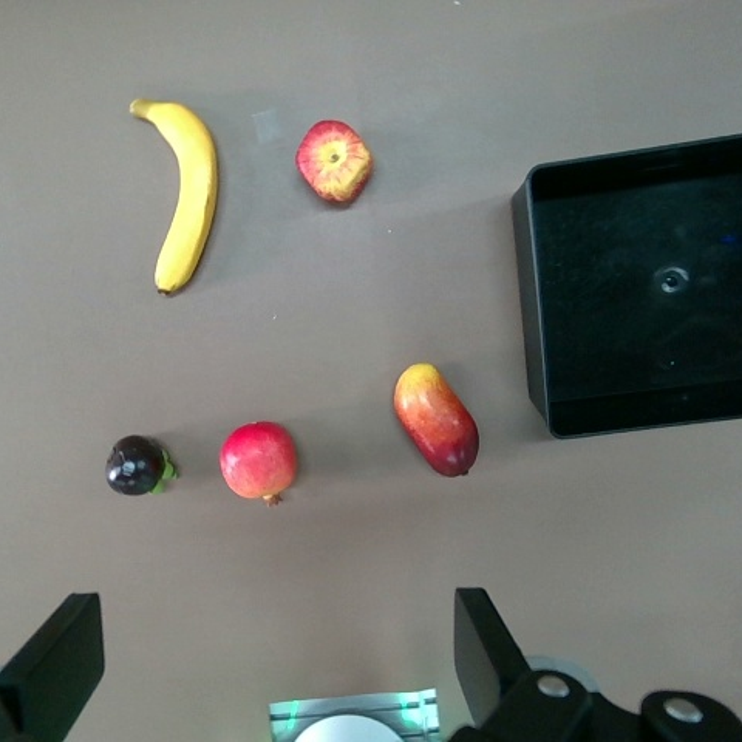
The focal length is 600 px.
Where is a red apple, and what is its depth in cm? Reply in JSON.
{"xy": [334, 161], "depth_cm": 54.5}
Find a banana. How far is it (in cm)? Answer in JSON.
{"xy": [183, 130], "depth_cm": 57.7}
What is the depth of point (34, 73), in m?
0.60
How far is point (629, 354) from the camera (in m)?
0.62
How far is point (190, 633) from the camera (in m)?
0.69
